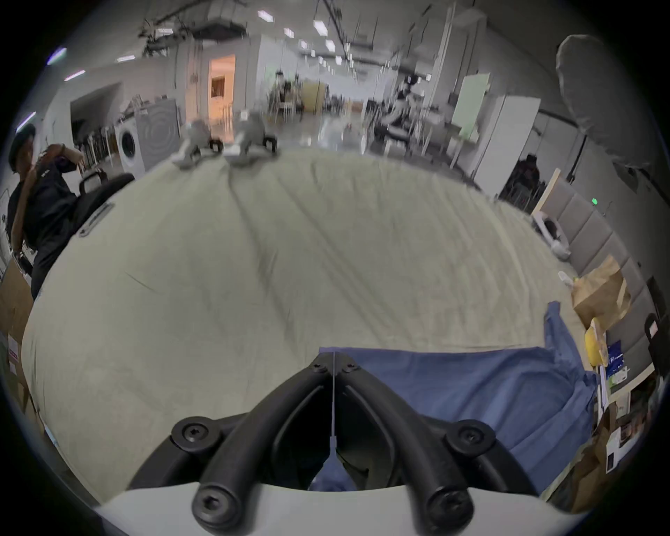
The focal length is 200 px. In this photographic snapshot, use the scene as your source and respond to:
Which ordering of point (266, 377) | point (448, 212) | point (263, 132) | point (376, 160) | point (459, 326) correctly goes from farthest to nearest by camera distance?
point (376, 160) > point (263, 132) > point (448, 212) > point (459, 326) > point (266, 377)

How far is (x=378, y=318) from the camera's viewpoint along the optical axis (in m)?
0.230

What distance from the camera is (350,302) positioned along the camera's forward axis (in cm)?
24.0

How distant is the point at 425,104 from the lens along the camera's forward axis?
8.885 feet

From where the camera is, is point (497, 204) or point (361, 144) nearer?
point (497, 204)

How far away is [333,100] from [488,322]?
6.797 meters

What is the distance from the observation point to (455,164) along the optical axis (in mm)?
3250

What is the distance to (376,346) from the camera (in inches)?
8.12

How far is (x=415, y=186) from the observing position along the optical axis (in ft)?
1.853

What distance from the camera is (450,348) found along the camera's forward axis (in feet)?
0.701

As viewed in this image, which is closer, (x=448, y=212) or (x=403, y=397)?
(x=403, y=397)

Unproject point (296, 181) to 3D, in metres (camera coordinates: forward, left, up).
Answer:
(0.453, 0.094, 0.217)

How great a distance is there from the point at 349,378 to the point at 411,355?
0.154 m

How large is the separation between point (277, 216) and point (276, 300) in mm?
175

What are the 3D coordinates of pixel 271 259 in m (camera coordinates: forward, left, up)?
(0.268, 0.089, 0.013)

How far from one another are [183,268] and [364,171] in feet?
1.808

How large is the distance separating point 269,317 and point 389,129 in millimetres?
4004

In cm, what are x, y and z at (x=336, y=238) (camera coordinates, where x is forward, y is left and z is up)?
(32.0, -0.3, 5.0)

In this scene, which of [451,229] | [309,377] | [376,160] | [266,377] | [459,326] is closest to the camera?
[309,377]

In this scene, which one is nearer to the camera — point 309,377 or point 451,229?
point 309,377

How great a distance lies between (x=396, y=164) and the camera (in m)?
0.707

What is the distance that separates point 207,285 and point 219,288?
0.019 m

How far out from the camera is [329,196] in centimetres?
41.9
